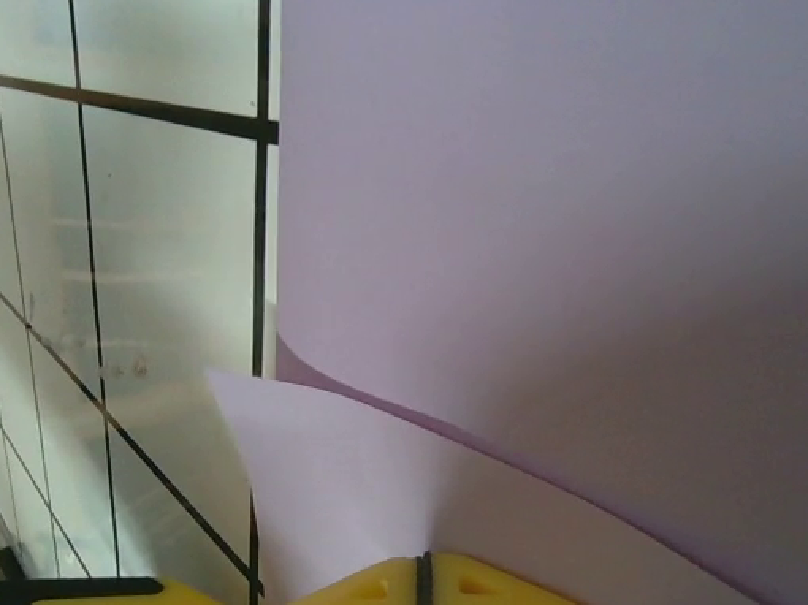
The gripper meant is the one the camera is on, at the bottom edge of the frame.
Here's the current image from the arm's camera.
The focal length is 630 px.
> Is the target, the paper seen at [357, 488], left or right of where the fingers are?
left
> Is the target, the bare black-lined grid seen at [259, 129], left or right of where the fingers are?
left
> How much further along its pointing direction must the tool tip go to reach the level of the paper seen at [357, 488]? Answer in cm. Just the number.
1.9
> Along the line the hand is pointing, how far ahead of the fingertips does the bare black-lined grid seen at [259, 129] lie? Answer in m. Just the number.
0.049
